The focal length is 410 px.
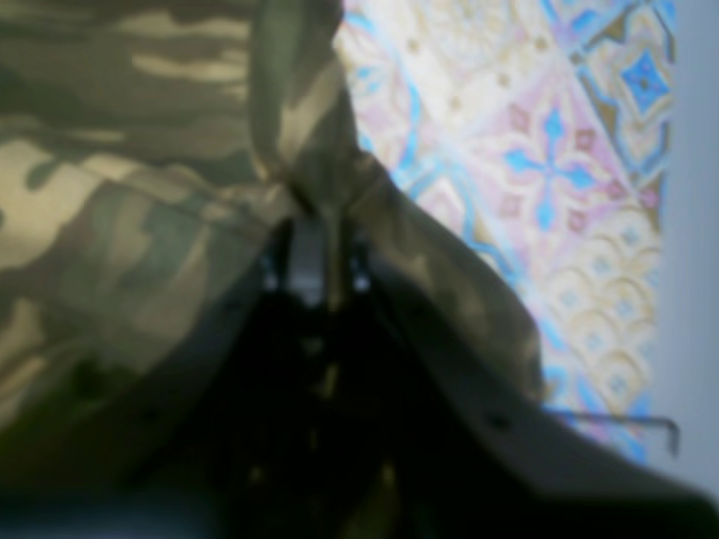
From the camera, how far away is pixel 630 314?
25.0 centimetres

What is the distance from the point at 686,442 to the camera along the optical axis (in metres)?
0.265

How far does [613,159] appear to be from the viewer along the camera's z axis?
0.247 metres

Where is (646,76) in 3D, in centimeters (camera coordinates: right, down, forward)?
(17.0, -11.5, 25.9)

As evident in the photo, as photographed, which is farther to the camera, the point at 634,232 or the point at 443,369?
the point at 634,232

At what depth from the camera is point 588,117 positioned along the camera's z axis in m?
0.240

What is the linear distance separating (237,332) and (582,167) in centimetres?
22.8

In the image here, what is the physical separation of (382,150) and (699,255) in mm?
222

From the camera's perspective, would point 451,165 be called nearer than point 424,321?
No

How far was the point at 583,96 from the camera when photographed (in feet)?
0.785

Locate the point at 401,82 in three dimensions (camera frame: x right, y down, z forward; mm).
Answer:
(19, -89, 197)

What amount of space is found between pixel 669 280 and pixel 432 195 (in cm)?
16.9

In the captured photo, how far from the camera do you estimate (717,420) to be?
27.8cm

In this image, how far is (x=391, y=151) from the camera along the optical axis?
0.637 feet

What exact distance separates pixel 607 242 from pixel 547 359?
77mm

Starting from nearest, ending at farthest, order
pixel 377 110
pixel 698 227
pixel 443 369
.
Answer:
1. pixel 443 369
2. pixel 377 110
3. pixel 698 227

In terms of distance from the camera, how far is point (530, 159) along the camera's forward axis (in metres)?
0.224

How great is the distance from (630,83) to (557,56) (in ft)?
0.182

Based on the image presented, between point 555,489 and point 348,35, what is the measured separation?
19.4cm

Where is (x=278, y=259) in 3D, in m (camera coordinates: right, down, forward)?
(-0.020, -0.002, 0.099)

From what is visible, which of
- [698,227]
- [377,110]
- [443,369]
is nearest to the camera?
[443,369]

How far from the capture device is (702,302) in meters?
0.274

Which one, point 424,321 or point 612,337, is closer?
point 424,321
